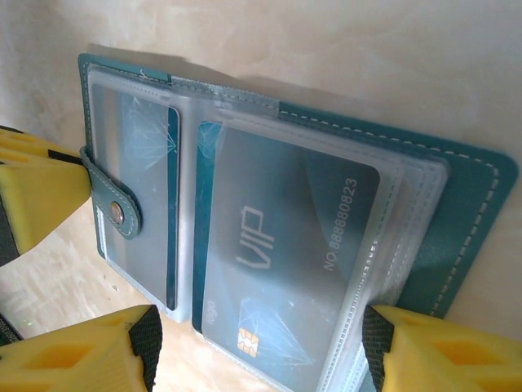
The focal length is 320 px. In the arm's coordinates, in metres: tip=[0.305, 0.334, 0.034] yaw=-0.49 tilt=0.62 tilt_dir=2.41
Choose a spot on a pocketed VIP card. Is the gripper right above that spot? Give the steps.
Pocketed VIP card: at (277, 237)
Spot straight below the gripper: (281, 303)
Error right in the image ≈ -0.001 m
Error up in the image ≈ 0.023 m
Image right, in the arm's axes = (cos(yaw), sin(yaw)) = (cos(-0.49), sin(-0.49)) = (0.882, -0.471)
Image up, in the arm's axes = (-sin(yaw), cos(yaw)) = (0.471, 0.882)
Move = error right * image right + error up * image up = -0.001 * (0.882, -0.471) + 0.023 * (0.471, 0.882) = (0.010, 0.021) m
Goal = tip + move = (0.305, 0.334) + (0.010, 0.021) = (0.315, 0.355) m
Length of the move = sqrt(0.010^2 + 0.021^2) = 0.023 m
Lined up (within 0.02 m)? 0.023 >= 0.02, so no
